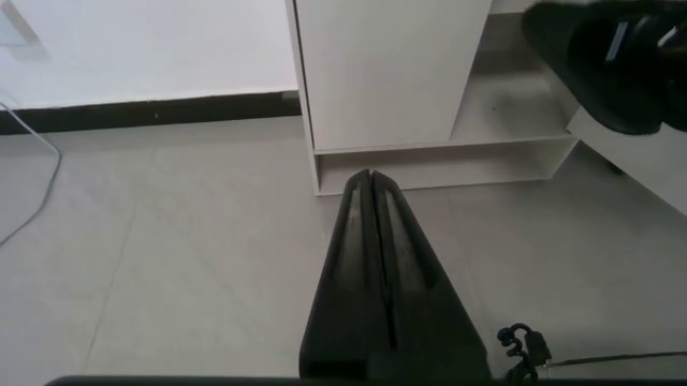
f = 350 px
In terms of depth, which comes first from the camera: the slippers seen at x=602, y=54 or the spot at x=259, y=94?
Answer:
The slippers seen at x=602, y=54
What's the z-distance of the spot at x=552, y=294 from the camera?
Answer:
About 47.8 cm
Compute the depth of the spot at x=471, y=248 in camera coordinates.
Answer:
About 52.1 cm
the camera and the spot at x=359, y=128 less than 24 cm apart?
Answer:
No
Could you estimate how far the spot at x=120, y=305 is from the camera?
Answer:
About 47.5 cm
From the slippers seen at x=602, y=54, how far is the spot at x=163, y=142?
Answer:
About 65.2 cm
